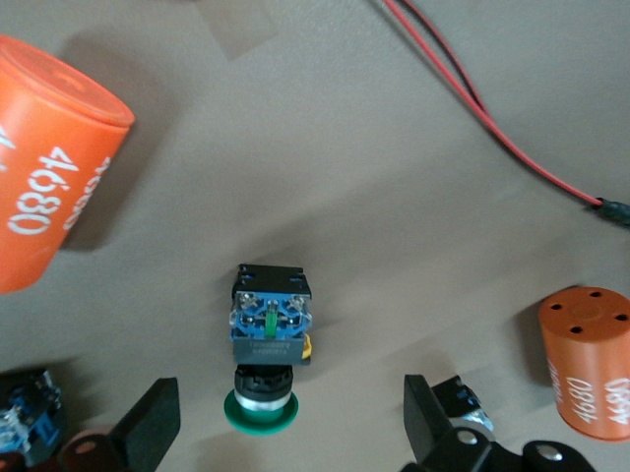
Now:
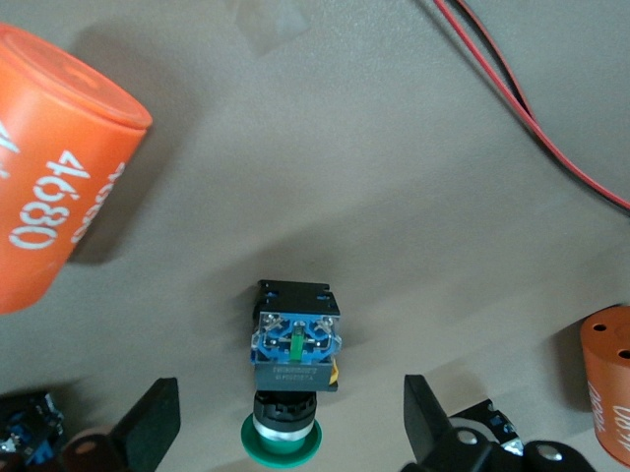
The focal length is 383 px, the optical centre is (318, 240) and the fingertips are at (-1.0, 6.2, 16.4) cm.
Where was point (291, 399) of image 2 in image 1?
[268, 372]
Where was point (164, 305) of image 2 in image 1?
[151, 288]
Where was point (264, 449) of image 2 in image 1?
[245, 419]
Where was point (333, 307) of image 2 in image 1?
[304, 287]
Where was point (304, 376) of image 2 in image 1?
[278, 350]
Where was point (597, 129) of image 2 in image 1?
[546, 123]
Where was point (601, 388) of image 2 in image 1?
[557, 363]
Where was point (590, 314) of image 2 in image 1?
[549, 294]
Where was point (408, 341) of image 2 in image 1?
[379, 321]
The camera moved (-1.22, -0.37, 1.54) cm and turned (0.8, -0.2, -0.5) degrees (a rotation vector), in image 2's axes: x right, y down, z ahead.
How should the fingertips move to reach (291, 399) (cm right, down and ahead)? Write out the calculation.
Same point in image 1: (268, 372)
Lens distortion: small
Corrected for the turn = (268, 372) rotated by (-0.8, 0.2, 0.5) degrees = (268, 378)
Shift in x = 268 - 291 = -23 px
Pixels from centre = 268 - 318 = -50 px
Depth = (focal length * move right - pixels from centre * move ahead) / shift = (383 * (-1.22) - (-50) * 1.54) / (-23) = (-467.26 - (-77)) / (-23) = -390.26 / (-23) = 17.0 cm
Right of the camera = (x - centre x) * depth / focal length = (291 - 318) * 17.0 / 383 = -1.2 cm
Down from the camera = (y - centre y) * depth / focal length = (399 - 240) * 17.0 / 383 = 7.1 cm
Offset = (right, down, depth) - fingertips = (-1.2, 7.1, 17.0) - (-1.0, 6.2, 16.4) = (-0.2, 0.9, 0.6) cm
Would closing now pinch that exact spot? yes
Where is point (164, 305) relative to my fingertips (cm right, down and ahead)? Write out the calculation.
Same point in image 1: (151, 288)
Lens distortion: small
Corrected for the turn = (151, 288) rotated by (-0.8, 0.2, 0.5) degrees = (152, 292)
Shift in y = 292 - 305 = -13 px
Pixels from centre = 292 - 240 = 52 px
Depth = (focal length * move down - pixels from centre * move ahead) / shift = (383 * (-0.37) - 52 * 1.54) / (-13) = (-141.71 - 80.08) / (-13) = -221.79 / (-13) = 17.1 cm
Right of the camera = (x - centre x) * depth / focal length = (164 - 318) * 17.1 / 383 = -6.9 cm
Down from the camera = (y - centre y) * depth / focal length = (305 - 240) * 17.1 / 383 = 2.9 cm
Offset = (right, down, depth) - fingertips = (-6.9, 2.9, 17.1) - (-1.0, 6.2, 16.4) = (-5.9, -3.3, 0.7) cm
Would closing now pinch that exact spot? no
